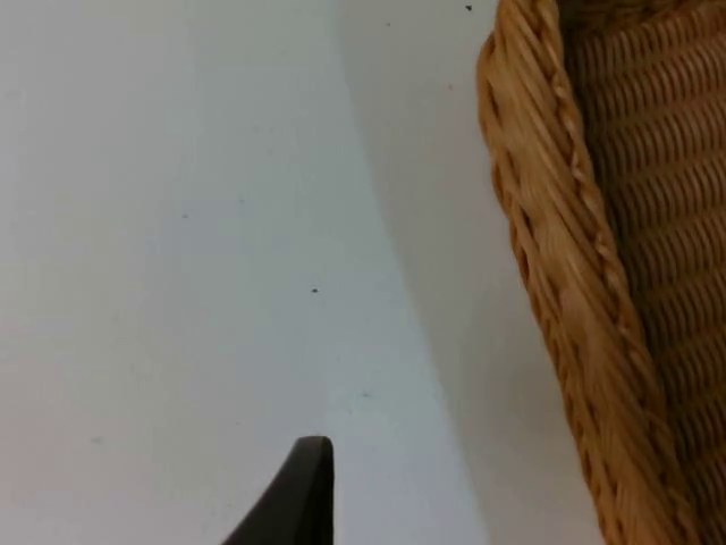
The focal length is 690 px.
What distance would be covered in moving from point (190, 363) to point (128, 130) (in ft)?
0.257

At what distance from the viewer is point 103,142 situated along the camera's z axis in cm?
22.3

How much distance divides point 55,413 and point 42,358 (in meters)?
0.017

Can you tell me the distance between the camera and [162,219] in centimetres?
22.7

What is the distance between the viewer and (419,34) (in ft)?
0.887

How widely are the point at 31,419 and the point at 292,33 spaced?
155mm

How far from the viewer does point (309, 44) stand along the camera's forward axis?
25.4 cm

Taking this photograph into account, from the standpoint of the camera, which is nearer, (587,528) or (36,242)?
(36,242)

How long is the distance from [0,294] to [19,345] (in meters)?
0.016

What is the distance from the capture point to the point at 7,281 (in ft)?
0.681

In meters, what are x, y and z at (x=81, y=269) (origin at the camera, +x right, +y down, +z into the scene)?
(-0.088, -0.005, 0.216)

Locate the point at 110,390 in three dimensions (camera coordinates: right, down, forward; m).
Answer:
(-0.078, 0.032, 0.214)

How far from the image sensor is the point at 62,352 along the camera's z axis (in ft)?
0.691

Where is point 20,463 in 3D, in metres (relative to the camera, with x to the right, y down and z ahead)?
(-0.100, 0.052, 0.202)

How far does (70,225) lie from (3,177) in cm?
2.3

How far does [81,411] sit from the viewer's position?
210 millimetres

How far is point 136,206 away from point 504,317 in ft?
0.445

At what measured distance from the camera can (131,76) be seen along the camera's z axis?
0.752 ft

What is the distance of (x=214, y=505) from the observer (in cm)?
22.1
